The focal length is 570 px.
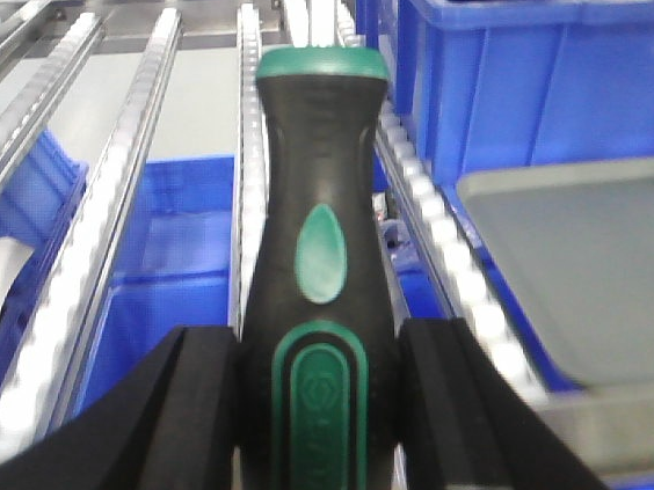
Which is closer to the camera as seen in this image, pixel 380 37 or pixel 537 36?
pixel 537 36

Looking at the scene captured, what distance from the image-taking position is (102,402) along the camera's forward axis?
8.6 centimetres

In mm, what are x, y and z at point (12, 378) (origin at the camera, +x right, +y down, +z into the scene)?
(-210, 89, 388)

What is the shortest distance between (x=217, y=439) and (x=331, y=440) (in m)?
0.024

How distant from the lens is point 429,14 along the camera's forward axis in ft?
1.497

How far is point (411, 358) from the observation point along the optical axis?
4.14 inches

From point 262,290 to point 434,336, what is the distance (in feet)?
0.110

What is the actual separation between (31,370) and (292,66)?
369 mm

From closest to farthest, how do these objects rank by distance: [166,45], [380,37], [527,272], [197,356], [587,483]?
[587,483] → [197,356] → [527,272] → [380,37] → [166,45]

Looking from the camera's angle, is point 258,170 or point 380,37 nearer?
point 258,170

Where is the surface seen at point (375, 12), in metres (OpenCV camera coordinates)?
(0.064, -0.309, 0.750)

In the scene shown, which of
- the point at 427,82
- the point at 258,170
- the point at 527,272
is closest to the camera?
the point at 527,272

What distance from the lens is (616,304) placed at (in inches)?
16.50

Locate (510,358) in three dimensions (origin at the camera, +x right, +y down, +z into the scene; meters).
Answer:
(0.121, 0.075, 0.385)

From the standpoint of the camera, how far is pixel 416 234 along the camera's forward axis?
525 millimetres

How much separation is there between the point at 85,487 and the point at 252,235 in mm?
442

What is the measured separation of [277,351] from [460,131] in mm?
454

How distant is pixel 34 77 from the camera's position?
79.9cm

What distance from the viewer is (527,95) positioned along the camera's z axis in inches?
19.76

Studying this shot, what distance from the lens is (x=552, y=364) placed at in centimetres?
38.4

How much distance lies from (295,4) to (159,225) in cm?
65.5

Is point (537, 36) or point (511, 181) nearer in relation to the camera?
point (537, 36)

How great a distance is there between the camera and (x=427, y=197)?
0.543 metres
